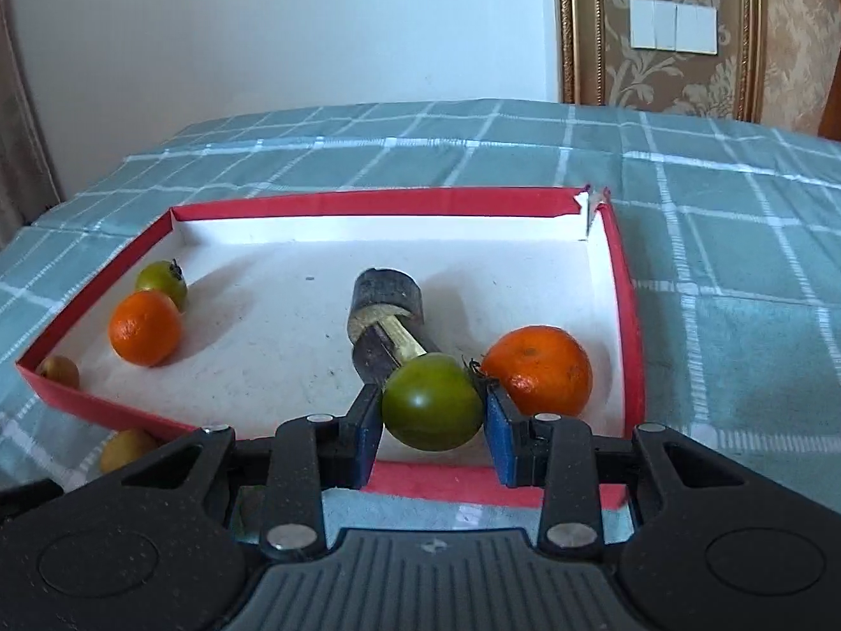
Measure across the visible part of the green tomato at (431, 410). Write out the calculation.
Actual size ≈ 2.8 cm
Endpoints: (406, 361), (451, 448)
Size in the image = sqrt((451 - 406)^2 + (448 - 361)^2) = 98 px
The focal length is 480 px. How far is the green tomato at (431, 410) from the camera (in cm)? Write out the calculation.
Depth = focal length * actual size / size in the image = 480 * 2.8 / 98 = 13.7 cm
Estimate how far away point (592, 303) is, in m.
0.241
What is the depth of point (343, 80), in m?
0.838
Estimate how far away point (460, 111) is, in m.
0.559
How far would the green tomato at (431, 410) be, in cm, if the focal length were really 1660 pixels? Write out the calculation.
Depth = focal length * actual size / size in the image = 1660 * 2.8 / 98 = 47.4 cm
